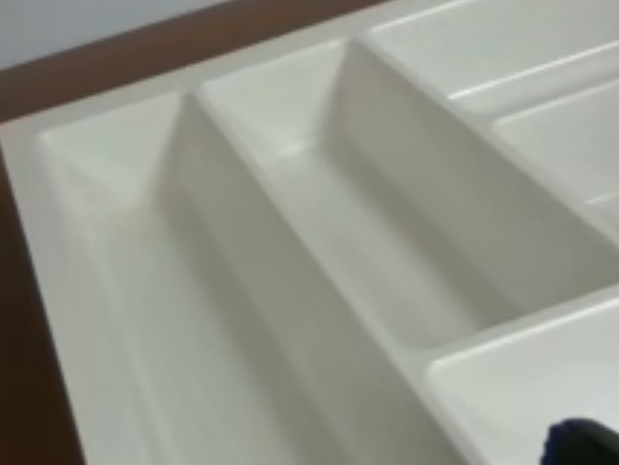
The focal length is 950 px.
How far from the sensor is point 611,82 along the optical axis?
1.289ft

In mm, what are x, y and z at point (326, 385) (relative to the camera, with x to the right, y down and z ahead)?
(4, 49, 323)

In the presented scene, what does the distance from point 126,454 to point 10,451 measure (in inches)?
3.68

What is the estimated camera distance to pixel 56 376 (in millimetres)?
356

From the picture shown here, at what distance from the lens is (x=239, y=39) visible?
1.894ft

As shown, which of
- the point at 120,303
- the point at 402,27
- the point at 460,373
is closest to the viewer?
the point at 460,373

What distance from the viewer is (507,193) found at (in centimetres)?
35.9

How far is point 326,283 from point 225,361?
0.227ft

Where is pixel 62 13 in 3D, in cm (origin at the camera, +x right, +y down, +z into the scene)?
(-15.8, -14.1, 58.3)

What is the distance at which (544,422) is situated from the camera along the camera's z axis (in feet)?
1.00

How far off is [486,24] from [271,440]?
0.24 metres

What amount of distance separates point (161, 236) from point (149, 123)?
0.172 ft

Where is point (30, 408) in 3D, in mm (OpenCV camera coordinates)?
(-103, 66, 344)

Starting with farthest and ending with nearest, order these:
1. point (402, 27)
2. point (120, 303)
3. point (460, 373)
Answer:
1. point (402, 27)
2. point (120, 303)
3. point (460, 373)

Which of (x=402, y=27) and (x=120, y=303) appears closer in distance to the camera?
(x=120, y=303)

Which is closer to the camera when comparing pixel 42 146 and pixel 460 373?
pixel 460 373

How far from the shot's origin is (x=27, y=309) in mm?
391

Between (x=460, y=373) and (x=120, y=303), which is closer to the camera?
(x=460, y=373)

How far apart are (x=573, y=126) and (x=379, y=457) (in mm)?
166

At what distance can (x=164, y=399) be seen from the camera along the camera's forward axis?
34.5cm

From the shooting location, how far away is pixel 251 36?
57.9 centimetres

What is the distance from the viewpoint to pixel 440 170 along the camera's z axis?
1.309ft

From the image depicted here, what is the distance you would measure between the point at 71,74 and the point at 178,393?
0.29 meters
